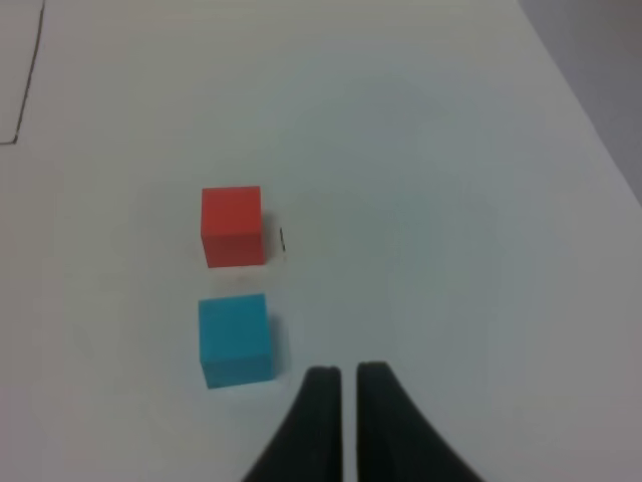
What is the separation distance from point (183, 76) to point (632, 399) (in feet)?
1.418

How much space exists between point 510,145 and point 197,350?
0.979 feet

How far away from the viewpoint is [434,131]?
19.93 inches

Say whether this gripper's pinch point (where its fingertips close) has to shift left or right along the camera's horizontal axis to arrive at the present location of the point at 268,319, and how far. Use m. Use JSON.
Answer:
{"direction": "left", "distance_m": 0.037}

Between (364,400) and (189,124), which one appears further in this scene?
(189,124)

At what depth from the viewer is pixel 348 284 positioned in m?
0.411

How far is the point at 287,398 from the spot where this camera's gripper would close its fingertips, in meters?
0.249

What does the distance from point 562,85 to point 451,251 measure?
0.724ft

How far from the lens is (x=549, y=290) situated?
16.07 inches

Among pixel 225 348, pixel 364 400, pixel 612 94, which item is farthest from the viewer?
pixel 612 94

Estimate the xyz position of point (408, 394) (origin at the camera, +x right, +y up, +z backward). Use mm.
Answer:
(54, -89, -362)

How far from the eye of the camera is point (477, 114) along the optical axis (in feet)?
1.702

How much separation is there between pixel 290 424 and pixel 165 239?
357 millimetres

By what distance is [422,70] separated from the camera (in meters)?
0.556

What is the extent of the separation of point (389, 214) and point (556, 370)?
15.6 cm

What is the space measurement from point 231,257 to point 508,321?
187 millimetres

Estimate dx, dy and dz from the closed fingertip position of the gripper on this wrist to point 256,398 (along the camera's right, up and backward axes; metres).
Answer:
(-0.042, -0.060, -0.240)

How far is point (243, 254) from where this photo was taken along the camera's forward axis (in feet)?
1.335

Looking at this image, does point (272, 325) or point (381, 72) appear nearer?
point (272, 325)

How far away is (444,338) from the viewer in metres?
0.385

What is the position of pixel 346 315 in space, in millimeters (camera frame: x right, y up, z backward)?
(18, -46, -395)

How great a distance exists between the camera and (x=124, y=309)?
397mm

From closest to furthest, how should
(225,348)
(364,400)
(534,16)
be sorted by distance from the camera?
(364,400) → (225,348) → (534,16)

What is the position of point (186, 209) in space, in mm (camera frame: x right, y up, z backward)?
(-99, 26, -451)

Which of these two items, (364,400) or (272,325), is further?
(272,325)

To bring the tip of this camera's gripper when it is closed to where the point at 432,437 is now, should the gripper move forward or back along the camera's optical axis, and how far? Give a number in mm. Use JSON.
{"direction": "back", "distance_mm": 33}

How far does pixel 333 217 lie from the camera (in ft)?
1.469
